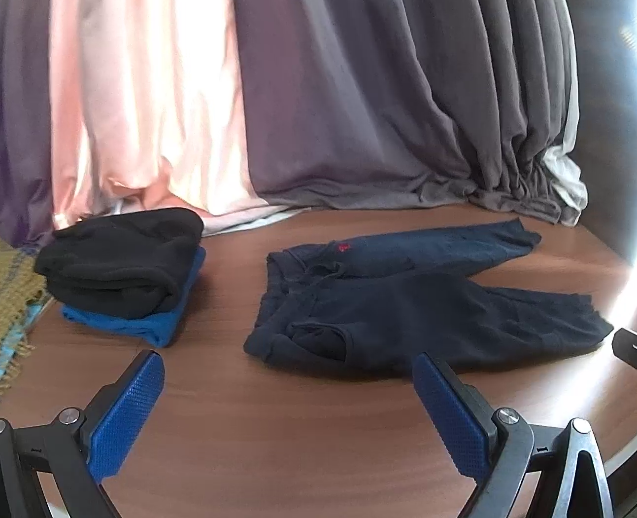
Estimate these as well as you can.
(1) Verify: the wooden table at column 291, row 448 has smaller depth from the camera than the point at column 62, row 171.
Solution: yep
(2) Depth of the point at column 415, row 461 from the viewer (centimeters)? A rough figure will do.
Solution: 21
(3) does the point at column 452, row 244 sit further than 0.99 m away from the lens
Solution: nope
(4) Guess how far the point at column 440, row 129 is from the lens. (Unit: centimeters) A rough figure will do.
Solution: 53
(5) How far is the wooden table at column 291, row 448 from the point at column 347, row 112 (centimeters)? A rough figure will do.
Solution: 52
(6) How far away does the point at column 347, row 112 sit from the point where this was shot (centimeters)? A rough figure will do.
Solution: 50
